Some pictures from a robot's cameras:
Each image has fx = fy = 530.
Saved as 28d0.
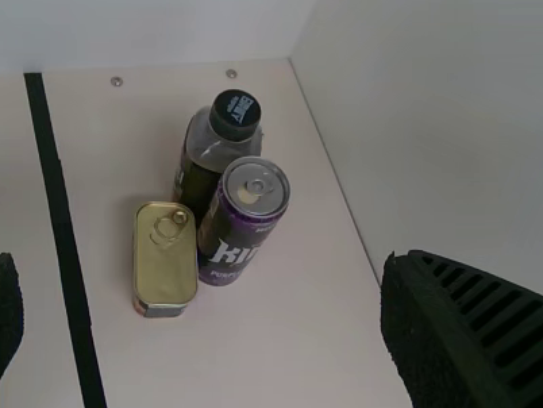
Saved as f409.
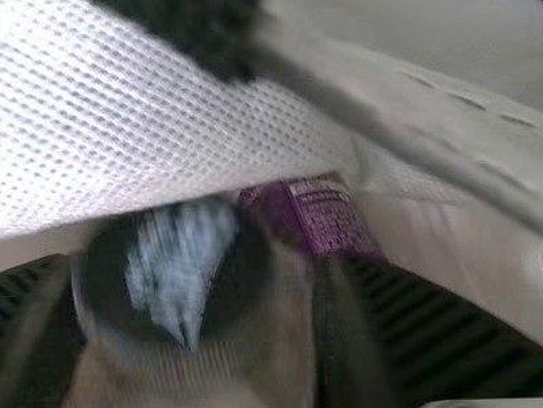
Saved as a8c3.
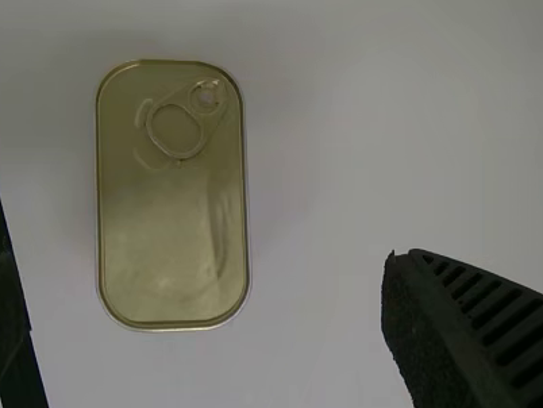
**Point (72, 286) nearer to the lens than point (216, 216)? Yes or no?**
no

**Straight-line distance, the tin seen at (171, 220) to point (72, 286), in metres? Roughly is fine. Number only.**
0.07

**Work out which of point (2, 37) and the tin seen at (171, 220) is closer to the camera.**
tin seen at (171, 220)

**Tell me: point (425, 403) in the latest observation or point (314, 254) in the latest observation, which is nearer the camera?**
point (425, 403) in the latest observation

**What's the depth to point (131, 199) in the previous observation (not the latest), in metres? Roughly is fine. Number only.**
0.07

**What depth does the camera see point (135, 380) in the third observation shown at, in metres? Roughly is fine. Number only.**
0.23

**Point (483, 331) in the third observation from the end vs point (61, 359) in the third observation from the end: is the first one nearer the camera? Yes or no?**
yes

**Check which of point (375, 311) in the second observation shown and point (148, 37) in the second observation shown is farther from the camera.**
point (375, 311) in the second observation shown

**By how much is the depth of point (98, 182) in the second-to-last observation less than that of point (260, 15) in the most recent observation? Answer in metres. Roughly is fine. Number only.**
0.19

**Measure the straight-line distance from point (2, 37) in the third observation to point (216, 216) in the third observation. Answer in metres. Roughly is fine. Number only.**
0.13

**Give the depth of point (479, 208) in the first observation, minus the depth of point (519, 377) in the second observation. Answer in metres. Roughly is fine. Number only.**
0.38

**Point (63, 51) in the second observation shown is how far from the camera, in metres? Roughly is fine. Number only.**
0.06

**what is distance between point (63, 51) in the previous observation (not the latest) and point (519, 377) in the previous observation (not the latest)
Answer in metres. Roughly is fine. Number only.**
0.08

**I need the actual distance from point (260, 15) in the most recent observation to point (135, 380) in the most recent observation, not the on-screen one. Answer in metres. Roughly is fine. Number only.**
0.18

